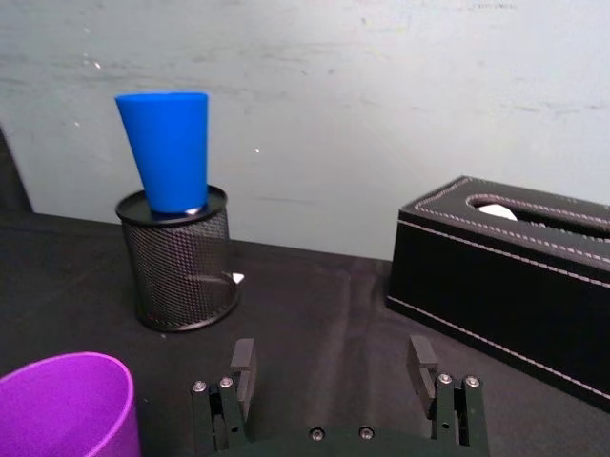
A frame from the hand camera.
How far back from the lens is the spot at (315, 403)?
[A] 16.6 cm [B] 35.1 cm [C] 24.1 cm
C
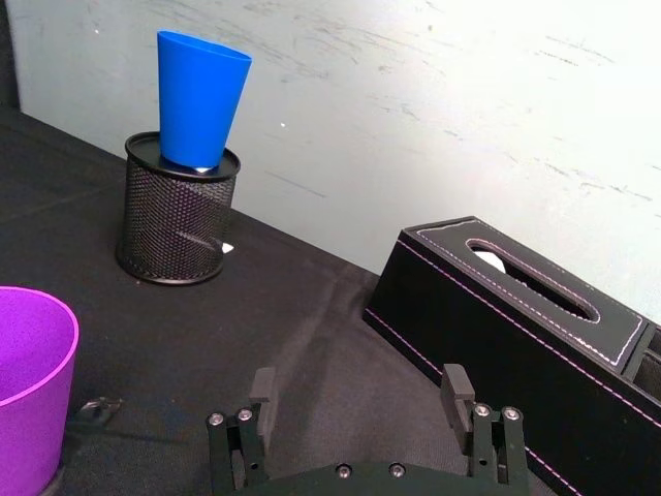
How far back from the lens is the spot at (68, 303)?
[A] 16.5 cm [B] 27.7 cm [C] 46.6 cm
B
